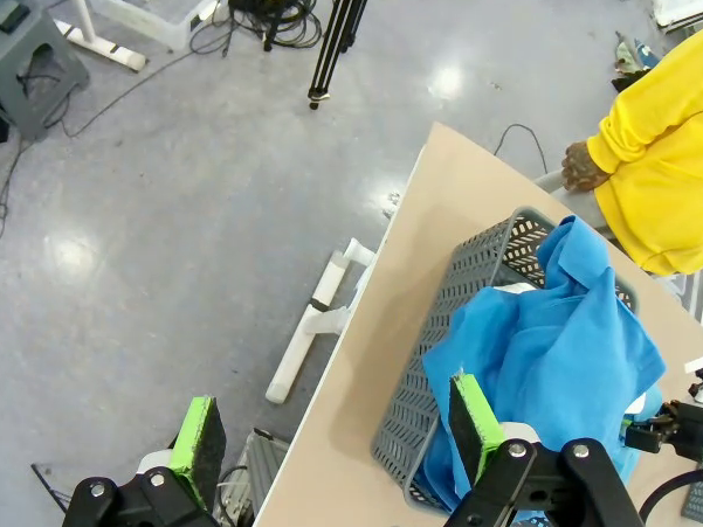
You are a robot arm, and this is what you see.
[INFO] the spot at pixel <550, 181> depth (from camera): 100.7 cm
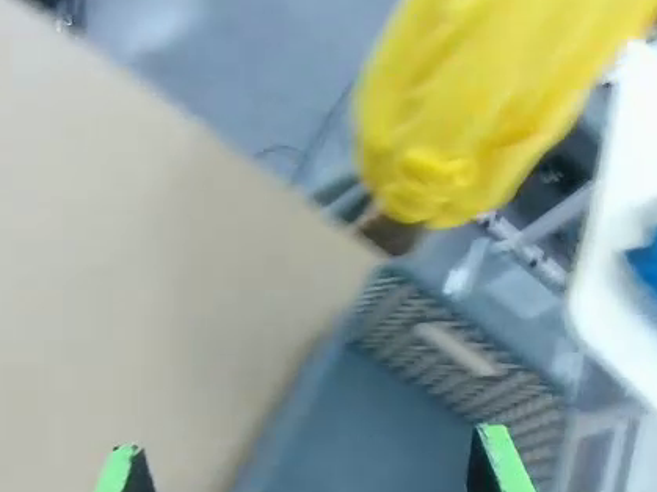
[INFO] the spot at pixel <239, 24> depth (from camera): 206.8 cm
